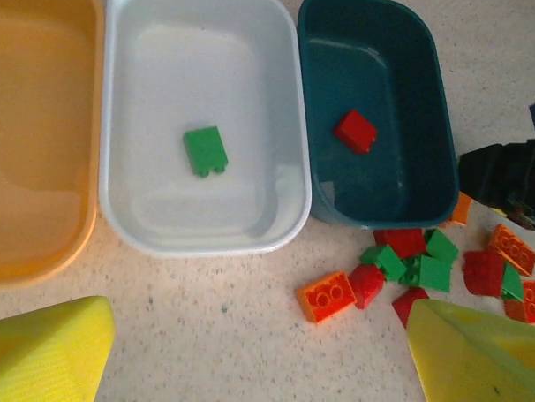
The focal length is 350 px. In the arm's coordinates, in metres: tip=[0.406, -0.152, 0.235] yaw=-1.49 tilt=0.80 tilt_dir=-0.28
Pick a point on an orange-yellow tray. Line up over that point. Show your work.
Orange-yellow tray: pixel (25, 137)
Spot straight below the gripper: (173, 292)
Error right in the picture ~ -0.131 m
Error up in the picture ~ 0.124 m
Picture right, in the arm's axes = (cos(yaw), sin(yaw)) = (cos(-1.49), sin(-1.49)) = (0.081, -0.997)
Picture up, in the arm's axes = (-sin(yaw), cos(yaw)) = (0.997, 0.081)
Move = error right * picture right + error up * picture up = -0.131 * (0.081, -0.997) + 0.124 * (0.997, 0.081) = (0.113, 0.141) m
Goal = tip + move = (0.406, -0.152) + (0.113, 0.141) = (0.519, -0.011) m
Distance to move = sqrt(0.113**2 + 0.141**2) = 0.181 m
Lined up before moving (within 0.02 m)? 0.181 >= 0.02, so no
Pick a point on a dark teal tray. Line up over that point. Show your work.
Dark teal tray: pixel (378, 75)
Spot straight below the gripper: (173, 292)
Error right in the picture ~ 0.226 m
Error up in the picture ~ 0.254 m
Picture right, in the arm's axes = (cos(yaw), sin(yaw)) = (cos(-1.49), sin(-1.49)) = (0.081, -0.997)
Picture up, in the arm's axes = (-sin(yaw), cos(yaw)) = (0.997, 0.081)
Move = error right * picture right + error up * picture up = 0.226 * (0.081, -0.997) + 0.254 * (0.997, 0.081) = (0.272, -0.205) m
Goal = tip + move = (0.406, -0.152) + (0.272, -0.205) = (0.678, -0.357) m
Distance to move = sqrt(0.272**2 + (-0.205)**2) = 0.341 m
Lined up before moving (within 0.02 m)? 0.341 >= 0.02, so no
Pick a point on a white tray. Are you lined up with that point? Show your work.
White tray: pixel (176, 56)
Spot straight below the gripper: (173, 292)
Error right in the picture ~ -0.014 m
Error up in the picture ~ 0.224 m
Picture right, in the arm's axes = (cos(yaw), sin(yaw)) = (cos(-1.49), sin(-1.49)) = (0.081, -0.997)
Picture up, in the arm's axes = (-sin(yaw), cos(yaw)) = (0.997, 0.081)
Move = error right * picture right + error up * picture up = -0.014 * (0.081, -0.997) + 0.224 * (0.997, 0.081) = (0.222, 0.032) m
Goal = tip + move = (0.406, -0.152) + (0.222, 0.032) = (0.628, -0.120) m
Distance to move = sqrt(0.222**2 + 0.032**2) = 0.224 m
Lined up (within 0.02 m)? 0.224 >= 0.02, so no
